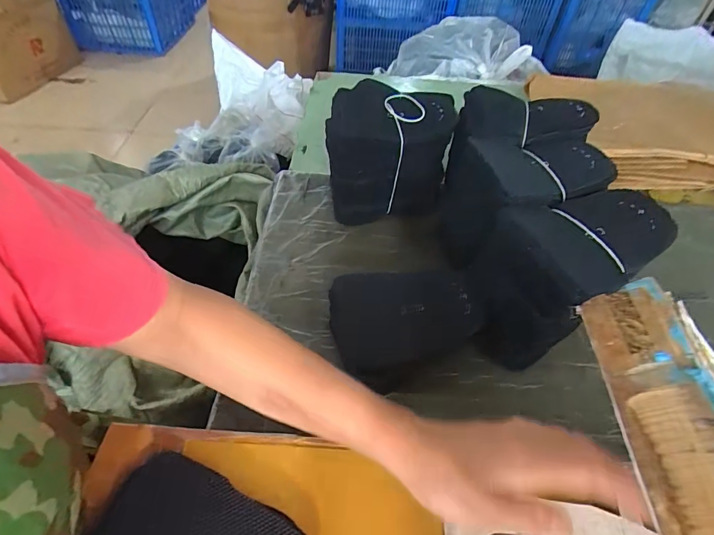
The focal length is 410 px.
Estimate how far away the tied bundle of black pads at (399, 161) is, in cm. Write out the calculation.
Opposite edges: (366, 78), (365, 223)
Physical span ≈ 19.5 cm
Apparent span = sqrt((366 - 365)^2 + (223 - 78)^2) = 145 px
Distance from the camera = focal length * physical span / apparent span = 410 * 19.5 / 145 = 55.1 cm
